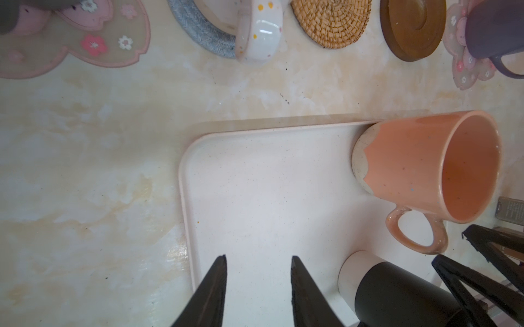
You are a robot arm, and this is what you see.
**What's the range from the camera to the tray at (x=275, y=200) (millimetres)?**
About 201 mm.

**does the gripper need to shift right to line up with the tray
Write 1 for yes and 0 for no.**
1

